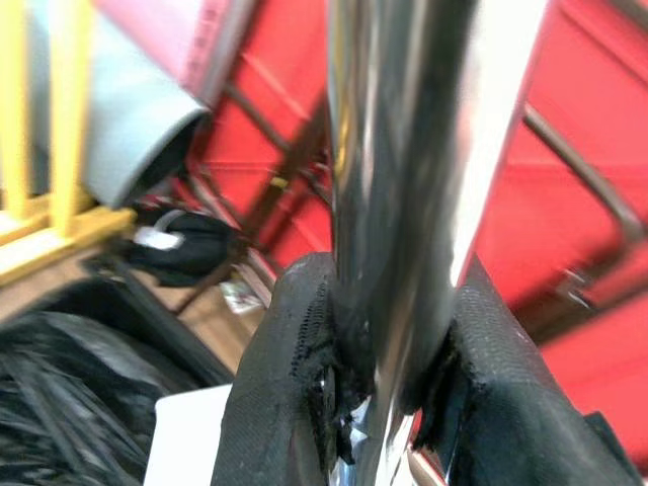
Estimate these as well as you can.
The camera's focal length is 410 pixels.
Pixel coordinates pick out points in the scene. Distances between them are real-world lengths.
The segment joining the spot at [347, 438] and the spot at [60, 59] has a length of 68.4 centimetres.
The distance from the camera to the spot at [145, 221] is 95.5 centimetres.
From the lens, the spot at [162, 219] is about 94.6 centimetres away.
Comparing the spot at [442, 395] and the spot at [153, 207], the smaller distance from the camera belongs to the spot at [442, 395].
